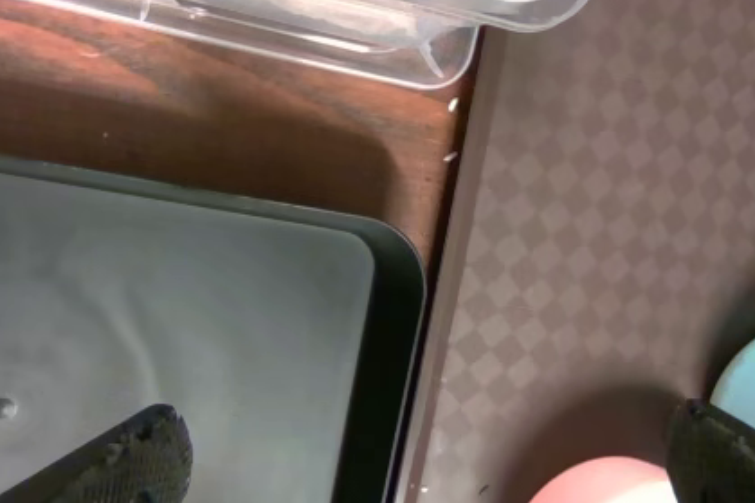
How far forward, along the gripper's axis, is the brown tray at (696, 125) from the tips of the jaws (inches)?
Answer:
7.7 inches.
Could you work out how far sideways the hand needs to shift to line up with the brown tray at (696, 125) (inches)?
Answer:
5.1 inches right.
